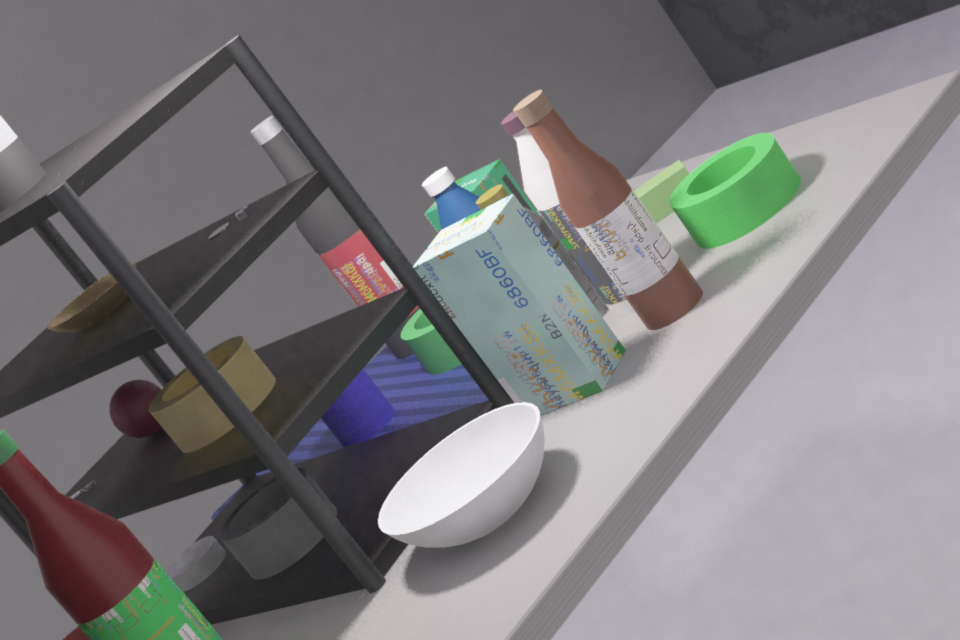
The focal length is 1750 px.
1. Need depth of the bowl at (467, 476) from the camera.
around 5 ft
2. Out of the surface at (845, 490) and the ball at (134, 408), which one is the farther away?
the surface at (845, 490)
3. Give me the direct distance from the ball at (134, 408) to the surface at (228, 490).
around 9 ft
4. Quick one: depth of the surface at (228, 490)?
around 14 ft
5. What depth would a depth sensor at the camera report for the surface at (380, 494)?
around 5 ft
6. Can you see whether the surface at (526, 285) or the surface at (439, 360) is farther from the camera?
the surface at (439, 360)
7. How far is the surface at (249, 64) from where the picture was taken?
around 5 ft
